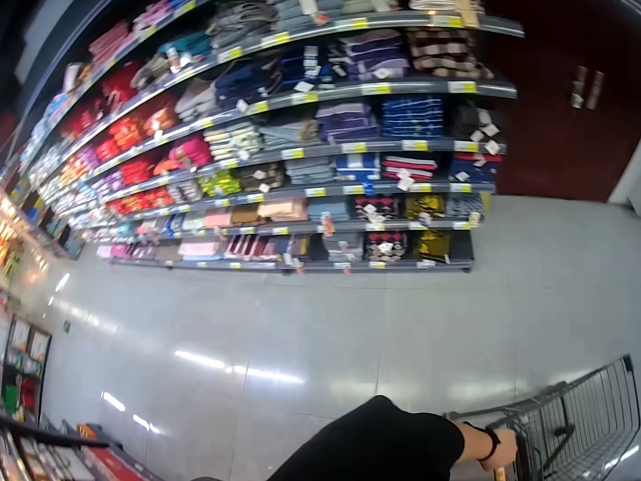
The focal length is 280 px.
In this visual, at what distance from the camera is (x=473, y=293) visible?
1415mm

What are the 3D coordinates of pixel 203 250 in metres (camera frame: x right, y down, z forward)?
(-0.858, 0.066, 1.878)

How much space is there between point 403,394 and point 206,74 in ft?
6.001

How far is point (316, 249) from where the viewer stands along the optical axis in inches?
70.11

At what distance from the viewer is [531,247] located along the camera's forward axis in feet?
3.556

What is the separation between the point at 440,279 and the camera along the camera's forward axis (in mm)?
1569

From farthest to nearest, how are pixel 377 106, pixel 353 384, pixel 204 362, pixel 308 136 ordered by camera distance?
pixel 204 362 > pixel 353 384 > pixel 308 136 > pixel 377 106

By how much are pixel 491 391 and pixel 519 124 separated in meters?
2.033

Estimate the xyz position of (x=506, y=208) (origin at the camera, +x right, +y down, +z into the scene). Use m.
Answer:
(1.024, -0.189, 1.262)

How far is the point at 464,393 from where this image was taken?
1.193 m

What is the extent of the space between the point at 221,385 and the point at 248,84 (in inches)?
67.48

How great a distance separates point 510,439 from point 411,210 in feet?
3.246

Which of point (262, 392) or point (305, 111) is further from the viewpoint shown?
point (262, 392)

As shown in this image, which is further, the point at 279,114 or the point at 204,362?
the point at 204,362

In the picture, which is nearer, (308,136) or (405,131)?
(405,131)

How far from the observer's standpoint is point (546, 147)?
1560mm

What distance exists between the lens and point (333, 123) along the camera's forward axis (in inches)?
35.57

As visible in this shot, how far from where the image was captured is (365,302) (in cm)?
168.6

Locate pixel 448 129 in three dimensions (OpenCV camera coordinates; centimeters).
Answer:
(43.3, -38.8, 81.7)

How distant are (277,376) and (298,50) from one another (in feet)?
5.633

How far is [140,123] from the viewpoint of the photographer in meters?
0.998

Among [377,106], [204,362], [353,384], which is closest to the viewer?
[377,106]

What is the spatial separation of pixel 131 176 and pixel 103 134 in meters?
0.337
